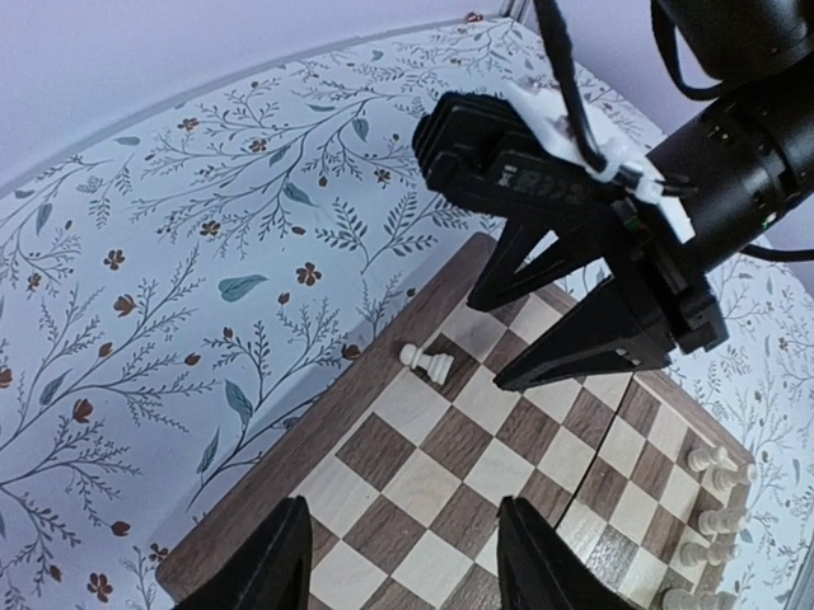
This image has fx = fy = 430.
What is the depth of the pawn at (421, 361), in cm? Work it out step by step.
Physical size ≈ 2.8 cm
Edges: (399, 354), (447, 370)
Size in pixels = √((447 − 399)² + (370 − 354)²) = 51 px
Depth = focal length × physical size ÷ size in pixels = 430 × 2.8 ÷ 51 = 23.6 cm
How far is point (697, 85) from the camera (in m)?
0.430
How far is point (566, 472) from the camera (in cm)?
21.9
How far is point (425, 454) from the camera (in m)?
0.213
